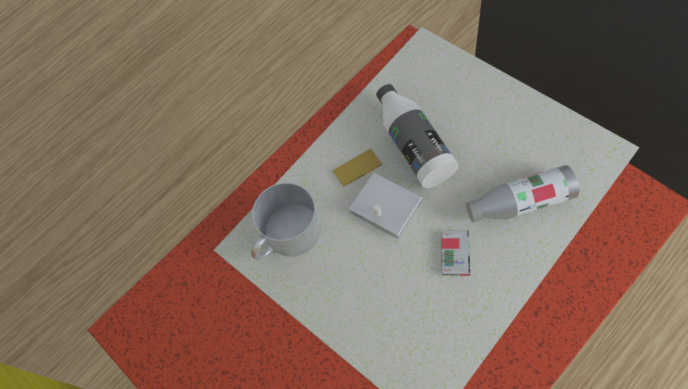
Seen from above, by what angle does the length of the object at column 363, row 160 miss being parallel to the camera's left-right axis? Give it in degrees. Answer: about 30°
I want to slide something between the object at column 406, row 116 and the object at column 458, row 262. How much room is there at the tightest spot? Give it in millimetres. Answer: about 69 mm
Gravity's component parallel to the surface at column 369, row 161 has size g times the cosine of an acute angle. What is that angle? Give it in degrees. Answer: about 90°
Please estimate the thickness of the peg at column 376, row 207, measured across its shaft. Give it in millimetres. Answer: about 9 mm
